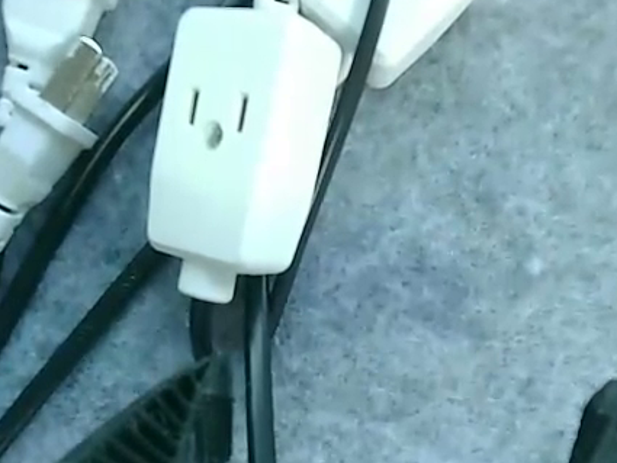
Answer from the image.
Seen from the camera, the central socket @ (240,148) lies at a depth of 12.3 centimeters.
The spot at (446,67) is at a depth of 15.7 centimeters.
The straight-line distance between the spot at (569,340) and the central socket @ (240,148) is 8.7 centimeters.
